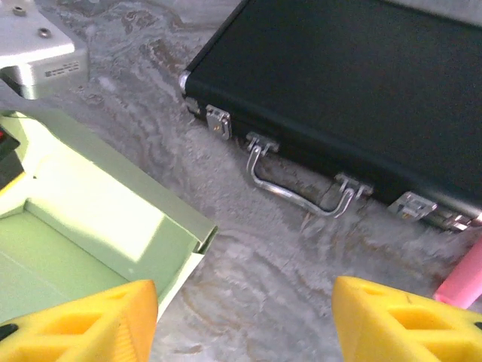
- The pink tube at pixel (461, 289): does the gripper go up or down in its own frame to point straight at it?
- down
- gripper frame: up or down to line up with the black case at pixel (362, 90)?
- up
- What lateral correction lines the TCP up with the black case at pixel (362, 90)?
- right: 4.3 in
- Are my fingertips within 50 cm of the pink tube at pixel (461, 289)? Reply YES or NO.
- YES
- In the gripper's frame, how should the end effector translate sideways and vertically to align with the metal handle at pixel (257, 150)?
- right: 0.6 in, down: 0.9 in
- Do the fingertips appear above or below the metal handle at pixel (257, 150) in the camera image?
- below
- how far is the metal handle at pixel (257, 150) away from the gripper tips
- 8.1 in
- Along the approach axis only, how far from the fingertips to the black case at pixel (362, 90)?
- 8.1 in
